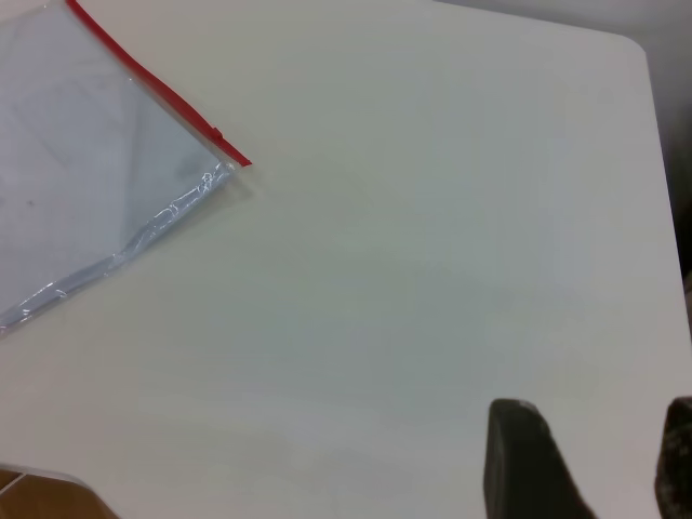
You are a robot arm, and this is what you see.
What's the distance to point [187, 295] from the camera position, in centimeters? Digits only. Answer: 52.6
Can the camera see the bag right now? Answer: yes
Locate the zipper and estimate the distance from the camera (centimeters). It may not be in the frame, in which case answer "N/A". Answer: [152, 88], 63.5 cm
